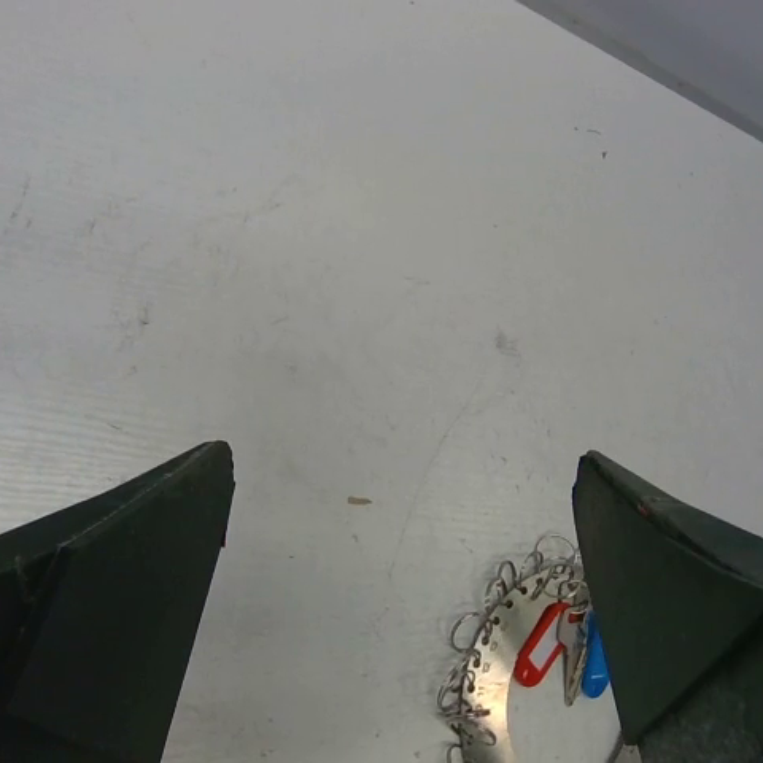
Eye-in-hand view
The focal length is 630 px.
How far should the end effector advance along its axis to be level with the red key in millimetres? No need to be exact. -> 22 millimetres
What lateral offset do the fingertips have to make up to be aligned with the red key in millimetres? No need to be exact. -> right 69 millimetres
